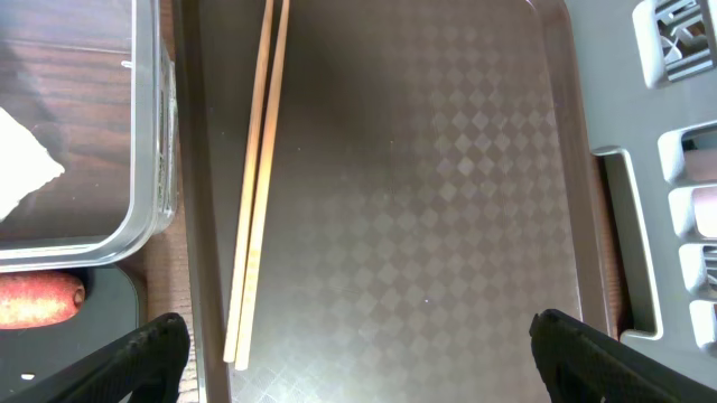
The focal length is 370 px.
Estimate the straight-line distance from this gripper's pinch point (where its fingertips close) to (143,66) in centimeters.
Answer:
12.2

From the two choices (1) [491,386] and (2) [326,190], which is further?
(1) [491,386]

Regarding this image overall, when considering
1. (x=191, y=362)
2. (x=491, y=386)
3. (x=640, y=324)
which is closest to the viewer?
(x=191, y=362)

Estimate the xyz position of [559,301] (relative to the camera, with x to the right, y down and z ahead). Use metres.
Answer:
(0.160, 0.080, 0.290)

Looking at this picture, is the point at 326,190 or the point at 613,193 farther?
the point at 613,193

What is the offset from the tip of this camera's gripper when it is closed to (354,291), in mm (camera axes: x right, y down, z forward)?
(-3, 27, 149)

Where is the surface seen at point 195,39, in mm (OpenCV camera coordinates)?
(-105, -103, 229)

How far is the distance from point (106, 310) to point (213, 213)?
7.9cm

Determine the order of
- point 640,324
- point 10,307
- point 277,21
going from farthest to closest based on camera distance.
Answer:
point 640,324 > point 277,21 > point 10,307

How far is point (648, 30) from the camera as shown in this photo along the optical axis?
0.27m

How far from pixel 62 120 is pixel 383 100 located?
19.9 cm

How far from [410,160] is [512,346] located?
0.16 metres

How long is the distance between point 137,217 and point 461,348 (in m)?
0.23

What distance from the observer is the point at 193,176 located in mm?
221

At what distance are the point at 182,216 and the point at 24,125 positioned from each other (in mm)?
99

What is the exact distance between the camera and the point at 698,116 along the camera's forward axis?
243 millimetres

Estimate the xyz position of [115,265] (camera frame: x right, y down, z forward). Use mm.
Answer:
(-140, 37, 207)

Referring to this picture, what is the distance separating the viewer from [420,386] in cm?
25.2

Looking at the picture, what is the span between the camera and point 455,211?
271 mm

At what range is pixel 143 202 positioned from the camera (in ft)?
0.43

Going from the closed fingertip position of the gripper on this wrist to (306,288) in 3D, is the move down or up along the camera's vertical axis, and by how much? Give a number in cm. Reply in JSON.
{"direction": "down", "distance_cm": 2.2}

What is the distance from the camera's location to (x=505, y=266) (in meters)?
0.28

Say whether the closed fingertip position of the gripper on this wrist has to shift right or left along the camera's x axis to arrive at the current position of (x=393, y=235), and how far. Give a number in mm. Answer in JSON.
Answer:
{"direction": "right", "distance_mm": 24}

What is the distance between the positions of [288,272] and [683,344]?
0.996ft

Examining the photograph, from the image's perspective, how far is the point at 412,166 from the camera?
26.4 cm

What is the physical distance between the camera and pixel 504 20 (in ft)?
0.98
